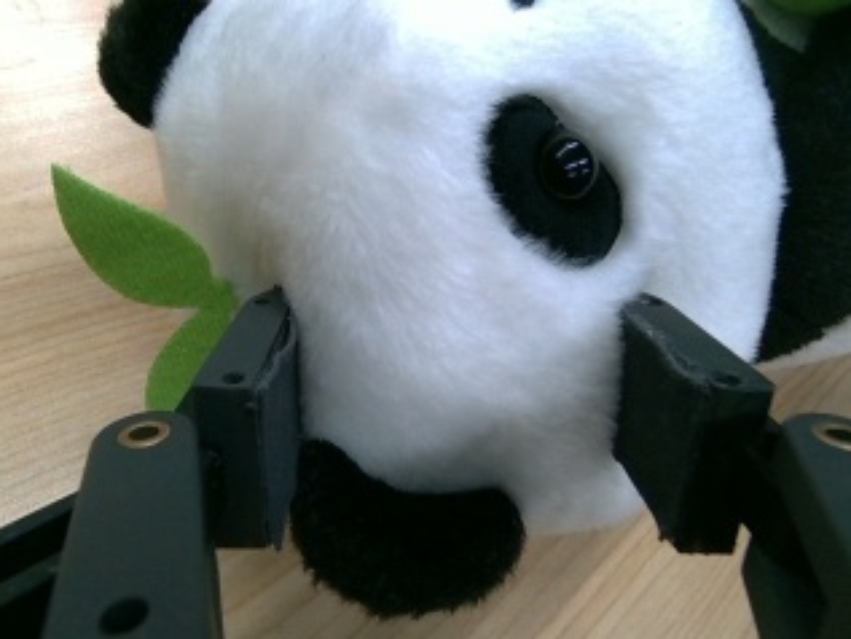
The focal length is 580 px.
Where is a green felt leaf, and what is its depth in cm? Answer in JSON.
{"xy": [138, 248], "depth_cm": 10.8}
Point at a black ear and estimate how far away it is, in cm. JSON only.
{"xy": [143, 30], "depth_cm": 10.4}
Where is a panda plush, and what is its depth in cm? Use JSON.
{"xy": [476, 167], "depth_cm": 8.1}
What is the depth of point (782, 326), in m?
0.099
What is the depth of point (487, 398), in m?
0.081
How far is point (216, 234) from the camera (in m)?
0.102
